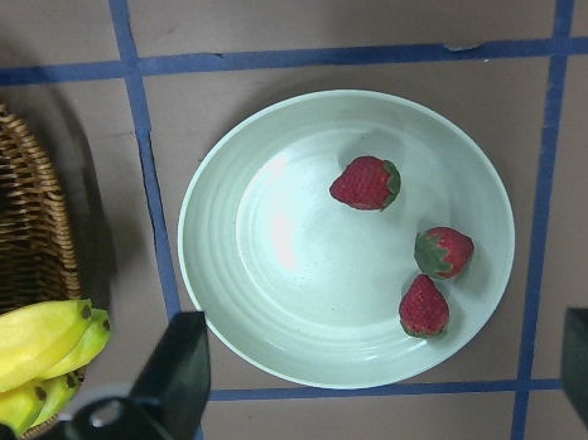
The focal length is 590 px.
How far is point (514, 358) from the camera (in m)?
0.41
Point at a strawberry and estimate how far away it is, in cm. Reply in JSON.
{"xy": [366, 185], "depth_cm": 31.4}
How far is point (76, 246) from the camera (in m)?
0.37
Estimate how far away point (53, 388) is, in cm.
33.8
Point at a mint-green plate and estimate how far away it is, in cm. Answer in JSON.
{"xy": [297, 275], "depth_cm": 37.3}
